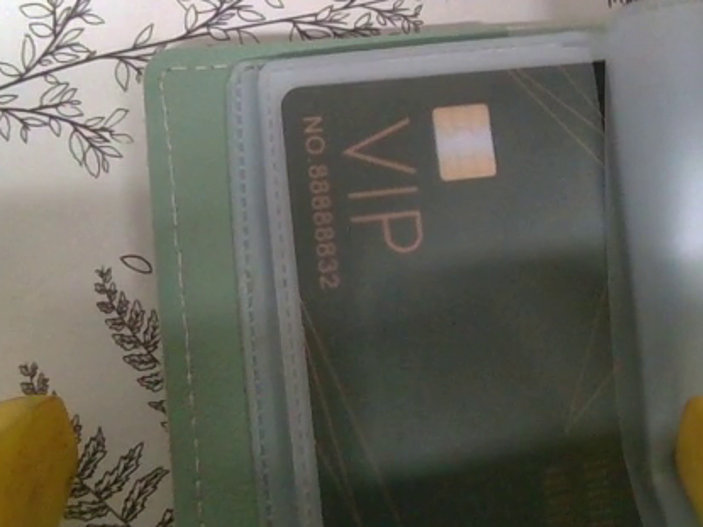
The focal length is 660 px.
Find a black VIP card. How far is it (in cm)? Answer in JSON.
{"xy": [446, 192], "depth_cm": 9.7}
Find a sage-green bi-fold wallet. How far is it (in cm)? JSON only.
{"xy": [383, 234], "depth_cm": 9.6}
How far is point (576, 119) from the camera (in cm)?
10.0
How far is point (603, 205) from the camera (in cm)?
9.8
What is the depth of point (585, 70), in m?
0.10
